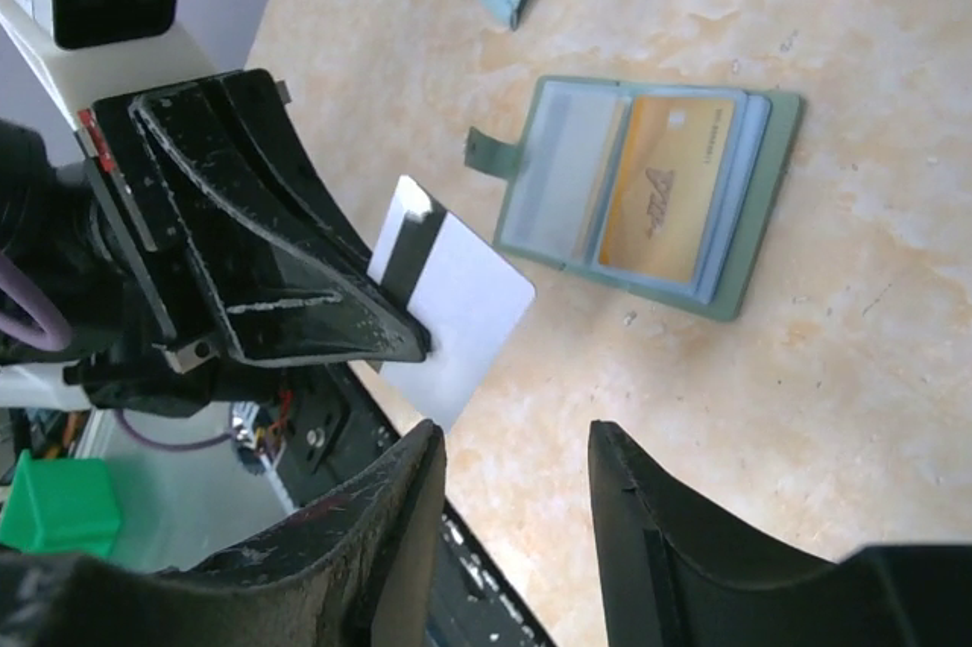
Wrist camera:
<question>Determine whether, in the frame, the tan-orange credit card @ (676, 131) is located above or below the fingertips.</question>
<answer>The tan-orange credit card @ (676, 131) appears above the fingertips in the frame.</answer>
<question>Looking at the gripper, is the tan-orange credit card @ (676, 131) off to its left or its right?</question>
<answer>Should be right.</answer>
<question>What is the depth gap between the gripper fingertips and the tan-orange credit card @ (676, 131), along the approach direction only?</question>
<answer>Estimated 7.7 in.</answer>
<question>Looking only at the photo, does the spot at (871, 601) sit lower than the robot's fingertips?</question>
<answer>Yes.</answer>
